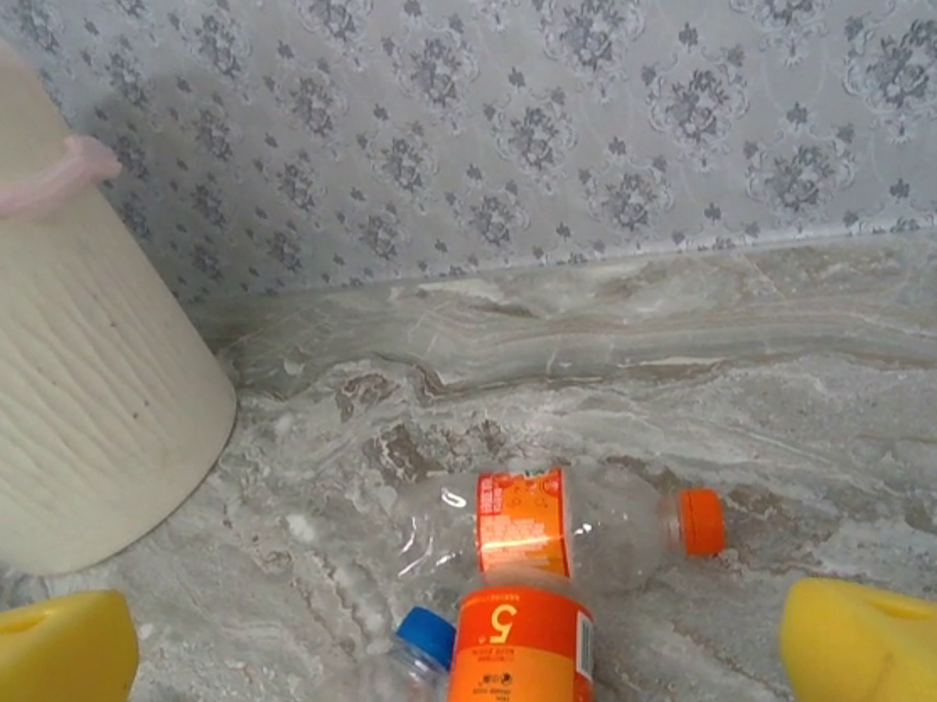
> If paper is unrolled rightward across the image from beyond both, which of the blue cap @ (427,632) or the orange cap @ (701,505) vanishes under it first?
the blue cap
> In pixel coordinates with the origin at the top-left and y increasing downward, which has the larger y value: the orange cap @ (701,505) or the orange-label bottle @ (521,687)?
the orange-label bottle
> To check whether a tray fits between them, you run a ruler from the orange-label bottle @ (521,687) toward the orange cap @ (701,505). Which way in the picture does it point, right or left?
right
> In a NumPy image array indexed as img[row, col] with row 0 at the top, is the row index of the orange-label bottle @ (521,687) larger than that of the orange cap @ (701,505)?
yes
